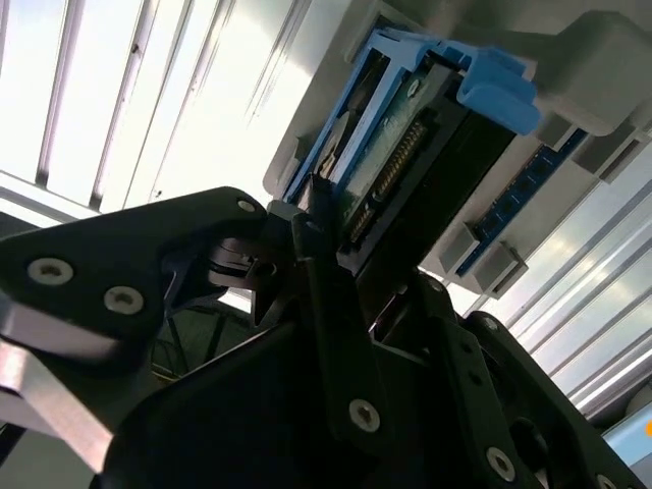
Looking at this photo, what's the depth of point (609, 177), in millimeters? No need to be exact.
262 millimetres.
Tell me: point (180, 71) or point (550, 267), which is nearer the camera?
Point (180, 71).
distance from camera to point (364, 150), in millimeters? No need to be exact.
144 millimetres.
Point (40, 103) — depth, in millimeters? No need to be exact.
272 millimetres.
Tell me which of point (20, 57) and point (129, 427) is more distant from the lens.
Point (20, 57).
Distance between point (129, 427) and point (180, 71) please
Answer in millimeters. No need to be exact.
257 millimetres.
